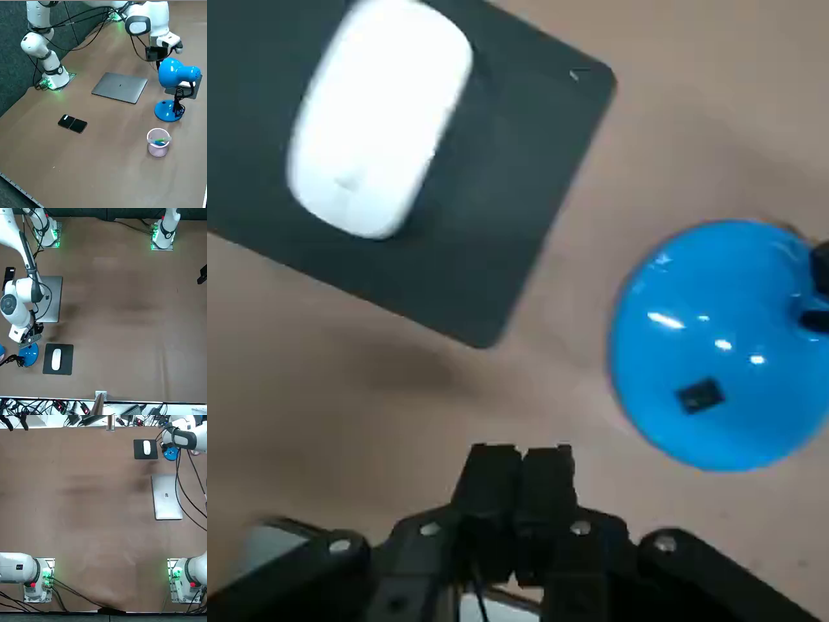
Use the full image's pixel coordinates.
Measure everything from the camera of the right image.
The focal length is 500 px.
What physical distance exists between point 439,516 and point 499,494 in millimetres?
16

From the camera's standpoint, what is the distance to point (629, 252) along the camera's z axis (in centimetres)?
26.6

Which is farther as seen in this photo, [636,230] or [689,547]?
[636,230]

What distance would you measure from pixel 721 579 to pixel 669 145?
229 millimetres

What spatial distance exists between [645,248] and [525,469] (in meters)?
0.172

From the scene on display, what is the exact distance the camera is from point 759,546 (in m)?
0.282

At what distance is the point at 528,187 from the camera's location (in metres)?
0.260

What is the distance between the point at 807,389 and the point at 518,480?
0.217 m

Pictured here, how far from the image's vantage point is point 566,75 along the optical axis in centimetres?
25.7

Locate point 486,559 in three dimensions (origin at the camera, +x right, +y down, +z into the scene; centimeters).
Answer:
(-0.7, 5.6, 11.3)

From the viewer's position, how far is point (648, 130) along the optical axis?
262 mm

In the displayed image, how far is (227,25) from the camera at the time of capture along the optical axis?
0.249 meters

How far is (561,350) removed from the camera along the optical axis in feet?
0.878

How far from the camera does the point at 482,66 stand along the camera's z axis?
25.4cm

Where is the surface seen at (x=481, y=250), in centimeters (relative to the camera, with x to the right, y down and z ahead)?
(-1.9, -3.1, 26.1)

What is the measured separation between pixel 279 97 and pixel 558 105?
137 millimetres

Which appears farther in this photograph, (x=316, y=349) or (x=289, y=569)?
(x=316, y=349)

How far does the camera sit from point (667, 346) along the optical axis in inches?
10.37

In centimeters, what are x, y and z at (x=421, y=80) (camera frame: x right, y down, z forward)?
(-4.4, -10.5, 23.3)

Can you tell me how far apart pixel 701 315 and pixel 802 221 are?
0.263 feet

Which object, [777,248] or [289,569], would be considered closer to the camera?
[289,569]
